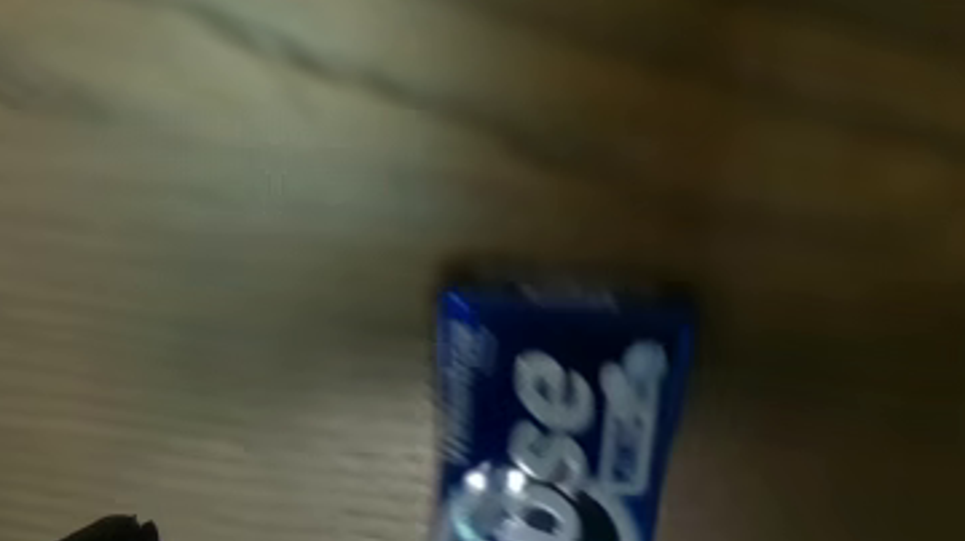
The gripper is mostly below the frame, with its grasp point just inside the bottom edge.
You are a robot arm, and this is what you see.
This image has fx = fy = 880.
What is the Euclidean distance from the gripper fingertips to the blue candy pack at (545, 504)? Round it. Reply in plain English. Straight-line range from the fingertips to the blue candy pack at (545, 504): 0.03m.
